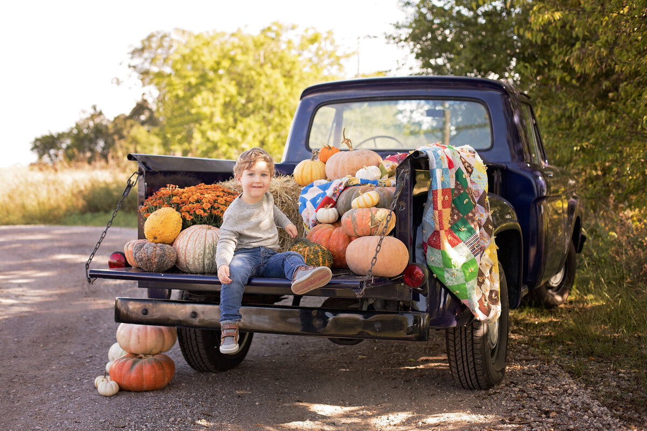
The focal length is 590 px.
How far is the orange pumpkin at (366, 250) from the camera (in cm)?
295.1
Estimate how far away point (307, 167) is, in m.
4.28
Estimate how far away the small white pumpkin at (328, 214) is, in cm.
362.5
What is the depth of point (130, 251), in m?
3.53
